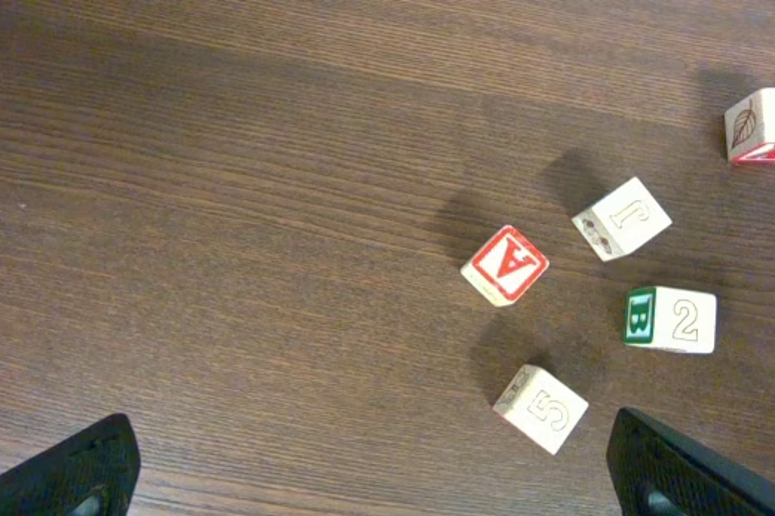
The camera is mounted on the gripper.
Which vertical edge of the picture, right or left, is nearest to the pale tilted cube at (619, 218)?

right

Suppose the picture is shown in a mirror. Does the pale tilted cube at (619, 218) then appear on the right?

no

